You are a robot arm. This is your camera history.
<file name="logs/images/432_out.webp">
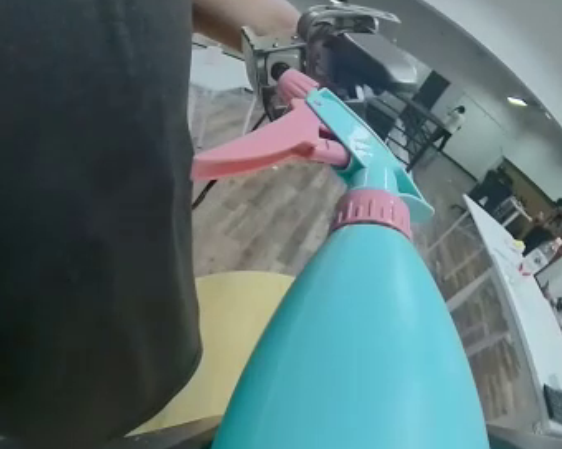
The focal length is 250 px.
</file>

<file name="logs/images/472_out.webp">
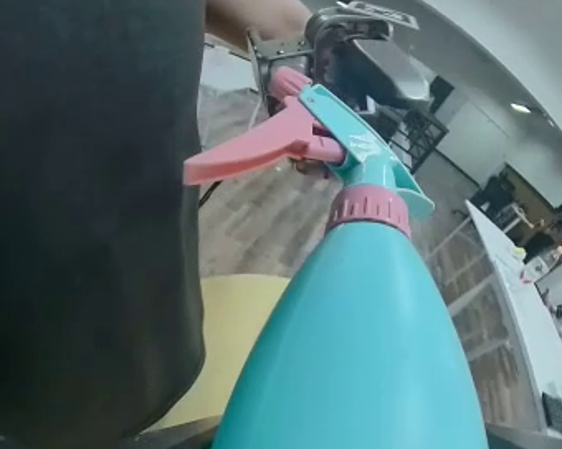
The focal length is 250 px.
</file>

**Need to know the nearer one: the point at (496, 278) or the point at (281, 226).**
Pretty sure it's the point at (496, 278).

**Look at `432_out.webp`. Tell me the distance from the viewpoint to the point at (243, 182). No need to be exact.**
Roughly 2.3 m.

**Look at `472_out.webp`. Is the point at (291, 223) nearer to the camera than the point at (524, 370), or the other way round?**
That's the point at (524, 370).

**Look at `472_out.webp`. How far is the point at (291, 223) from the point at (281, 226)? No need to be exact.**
Somewhere around 0.1 m.

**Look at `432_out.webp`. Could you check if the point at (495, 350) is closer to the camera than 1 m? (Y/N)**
N.

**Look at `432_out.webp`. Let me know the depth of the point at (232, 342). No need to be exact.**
About 0.4 m.

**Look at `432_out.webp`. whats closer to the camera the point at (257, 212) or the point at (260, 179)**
Closer: the point at (257, 212)

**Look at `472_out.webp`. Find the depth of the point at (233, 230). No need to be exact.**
Estimated at 1.8 m.

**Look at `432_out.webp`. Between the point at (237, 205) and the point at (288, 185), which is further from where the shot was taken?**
The point at (288, 185) is farther.

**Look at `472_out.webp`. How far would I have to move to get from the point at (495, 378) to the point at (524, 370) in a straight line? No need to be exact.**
The distance is about 1.6 m.

